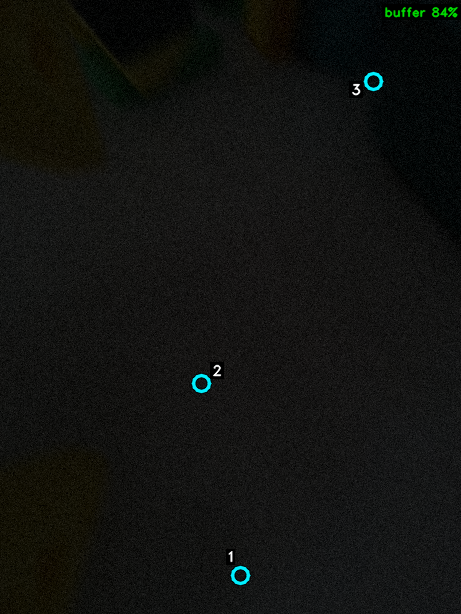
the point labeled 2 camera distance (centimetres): 12.1
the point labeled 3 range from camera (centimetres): 23.1
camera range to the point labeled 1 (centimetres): 9.5
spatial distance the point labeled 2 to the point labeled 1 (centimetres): 5.2
